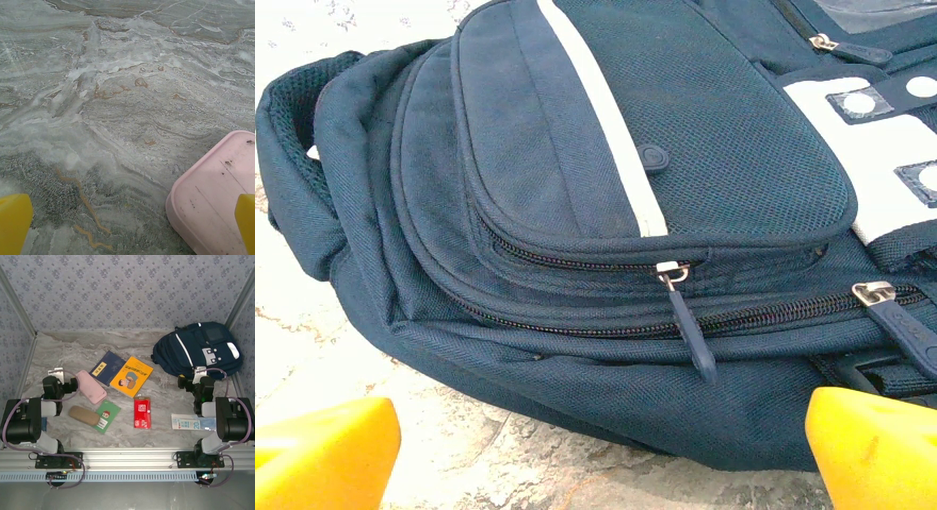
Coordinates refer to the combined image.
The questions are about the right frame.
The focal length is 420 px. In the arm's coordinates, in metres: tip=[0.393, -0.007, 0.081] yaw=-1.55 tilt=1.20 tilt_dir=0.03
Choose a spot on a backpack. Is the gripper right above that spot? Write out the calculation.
Backpack: at (607, 211)
Spot straight below the gripper: (607, 491)
Gap right in the image ≈ 0.003 m
Gap up in the image ≈ 0.074 m
Image right, in the arm's axes = (cos(yaw), sin(yaw)) = (cos(-1.55), sin(-1.55)) = (0.021, -1.000)
Image up, in the arm's axes = (-sin(yaw), cos(yaw)) = (1.000, 0.021)
Move = gap right × image right + gap up × image up = 0.003 × (0.021, -1.000) + 0.074 × (1.000, 0.021) = (0.074, -0.001) m
Goal = tip + move = (0.393, -0.007) + (0.074, -0.001) = (0.467, -0.008) m
Distance to move = √(0.074² + (-0.001)²) = 0.074 m
Lined up (within 0.02 m)? 0.074 ≥ 0.02, so no
